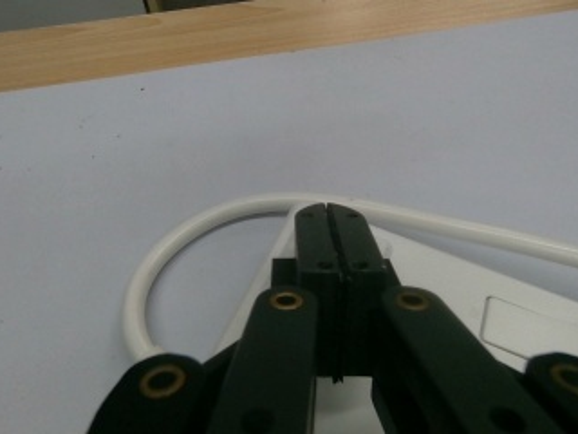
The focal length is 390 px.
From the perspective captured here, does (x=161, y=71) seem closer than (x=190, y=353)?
No

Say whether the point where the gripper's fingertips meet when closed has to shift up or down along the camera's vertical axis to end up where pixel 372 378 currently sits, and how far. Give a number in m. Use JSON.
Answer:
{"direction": "down", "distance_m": 0.025}

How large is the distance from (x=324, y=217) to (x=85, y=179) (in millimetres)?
115

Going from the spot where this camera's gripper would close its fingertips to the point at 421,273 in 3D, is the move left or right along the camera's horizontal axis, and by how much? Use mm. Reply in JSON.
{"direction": "right", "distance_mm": 30}

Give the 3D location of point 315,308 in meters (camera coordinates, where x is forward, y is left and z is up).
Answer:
(0.068, -0.005, -0.016)

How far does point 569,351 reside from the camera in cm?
10.2

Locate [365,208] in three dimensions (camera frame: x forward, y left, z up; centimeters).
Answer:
(14.9, -2.9, 0.3)

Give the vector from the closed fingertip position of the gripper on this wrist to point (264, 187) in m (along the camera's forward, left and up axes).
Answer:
(0.050, 0.019, 0.020)

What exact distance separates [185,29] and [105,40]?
0.05m

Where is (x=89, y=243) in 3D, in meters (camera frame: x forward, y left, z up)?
(0.147, 0.075, -0.010)

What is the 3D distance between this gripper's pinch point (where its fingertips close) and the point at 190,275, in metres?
0.05

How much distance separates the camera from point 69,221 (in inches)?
5.98

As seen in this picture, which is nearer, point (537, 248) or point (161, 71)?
point (537, 248)

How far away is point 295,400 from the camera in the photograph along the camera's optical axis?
0.165ft

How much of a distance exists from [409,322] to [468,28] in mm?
226

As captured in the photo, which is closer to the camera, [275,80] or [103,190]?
[103,190]

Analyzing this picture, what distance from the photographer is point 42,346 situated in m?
0.12

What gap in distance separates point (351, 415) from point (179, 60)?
0.23 meters

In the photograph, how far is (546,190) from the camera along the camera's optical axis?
0.538 feet

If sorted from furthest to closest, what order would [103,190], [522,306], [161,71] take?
[161,71], [103,190], [522,306]

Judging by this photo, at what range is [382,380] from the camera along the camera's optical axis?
7.4 centimetres

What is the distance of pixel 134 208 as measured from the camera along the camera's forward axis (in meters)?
0.16

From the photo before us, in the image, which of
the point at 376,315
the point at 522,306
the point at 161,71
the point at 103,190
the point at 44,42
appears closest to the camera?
the point at 376,315

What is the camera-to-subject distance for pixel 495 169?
0.17 meters

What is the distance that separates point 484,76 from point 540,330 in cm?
14.8

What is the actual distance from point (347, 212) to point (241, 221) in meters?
0.06

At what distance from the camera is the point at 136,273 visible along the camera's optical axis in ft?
0.43
